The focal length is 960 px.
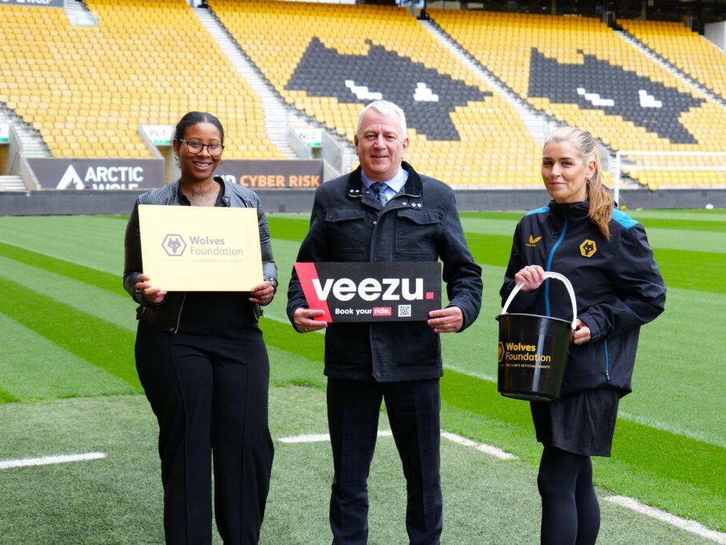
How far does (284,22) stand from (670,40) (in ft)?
57.9

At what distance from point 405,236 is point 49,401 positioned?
404 centimetres

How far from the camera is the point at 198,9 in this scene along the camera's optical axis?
37451mm

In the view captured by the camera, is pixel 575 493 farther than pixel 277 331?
No

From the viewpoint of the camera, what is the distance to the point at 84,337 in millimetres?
8959

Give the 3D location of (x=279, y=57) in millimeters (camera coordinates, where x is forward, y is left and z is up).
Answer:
(35663, 3094, 7957)

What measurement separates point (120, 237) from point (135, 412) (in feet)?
43.9

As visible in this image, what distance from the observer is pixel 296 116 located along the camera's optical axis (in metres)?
33.3

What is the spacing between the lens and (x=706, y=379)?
23.6 feet

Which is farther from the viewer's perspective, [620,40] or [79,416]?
[620,40]

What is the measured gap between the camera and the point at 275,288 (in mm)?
3675

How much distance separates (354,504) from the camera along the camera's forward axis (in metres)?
3.66

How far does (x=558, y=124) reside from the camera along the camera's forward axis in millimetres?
35298

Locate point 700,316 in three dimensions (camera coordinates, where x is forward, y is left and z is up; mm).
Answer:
(10086, -3537, -459)

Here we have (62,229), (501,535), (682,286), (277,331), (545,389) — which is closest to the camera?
(545,389)

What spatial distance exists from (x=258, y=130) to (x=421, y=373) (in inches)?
1136

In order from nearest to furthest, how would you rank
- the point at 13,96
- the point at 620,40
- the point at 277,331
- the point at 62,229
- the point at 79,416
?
the point at 79,416
the point at 277,331
the point at 62,229
the point at 13,96
the point at 620,40

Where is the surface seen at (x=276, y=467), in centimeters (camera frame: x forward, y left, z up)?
(522, 47, -106)

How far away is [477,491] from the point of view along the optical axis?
15.6 feet

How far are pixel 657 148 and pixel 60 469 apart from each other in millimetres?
33686

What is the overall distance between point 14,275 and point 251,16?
26042 mm

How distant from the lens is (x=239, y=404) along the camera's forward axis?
12.0 ft

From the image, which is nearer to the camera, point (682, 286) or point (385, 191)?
point (385, 191)
